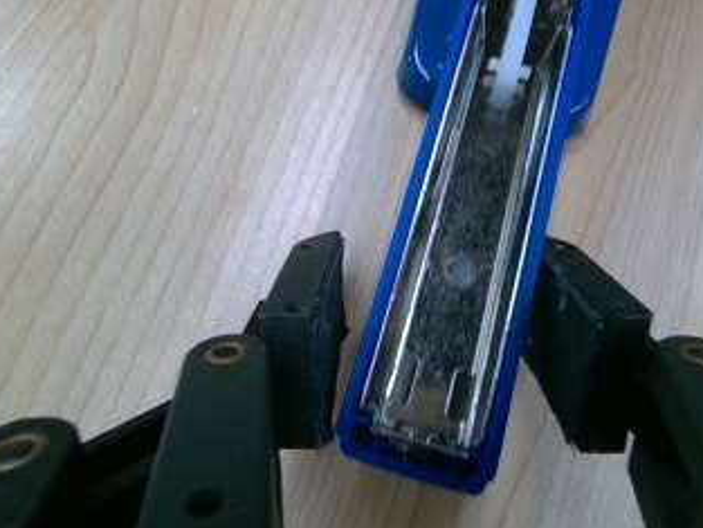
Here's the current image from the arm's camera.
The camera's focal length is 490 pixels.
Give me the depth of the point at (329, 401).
8.2 cm
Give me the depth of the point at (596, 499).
10.1 cm
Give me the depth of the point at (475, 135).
8.6 cm
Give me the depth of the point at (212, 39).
13.5 cm
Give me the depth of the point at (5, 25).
13.9 cm
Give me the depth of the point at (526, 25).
9.2 cm
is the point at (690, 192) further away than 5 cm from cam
yes
